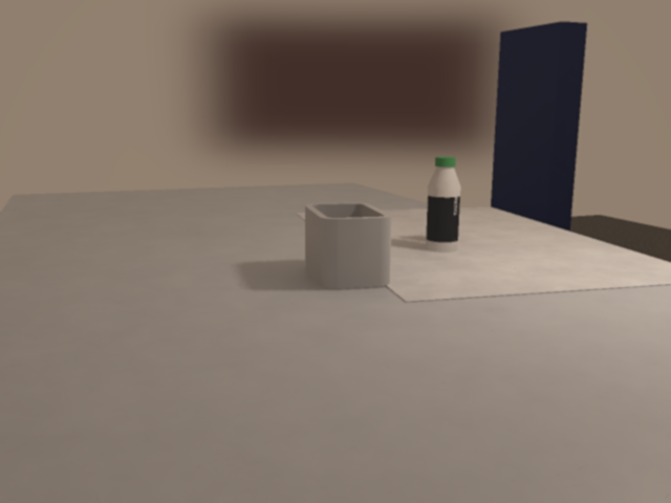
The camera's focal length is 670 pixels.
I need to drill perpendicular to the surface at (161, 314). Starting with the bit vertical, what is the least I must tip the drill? ~0 degrees
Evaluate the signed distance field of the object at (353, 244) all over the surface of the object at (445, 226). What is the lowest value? ~0.13 meters
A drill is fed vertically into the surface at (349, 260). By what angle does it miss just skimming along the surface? ~0 degrees
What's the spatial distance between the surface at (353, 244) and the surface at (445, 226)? ~0.25 meters
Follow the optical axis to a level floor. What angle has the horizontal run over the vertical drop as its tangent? ~78 degrees
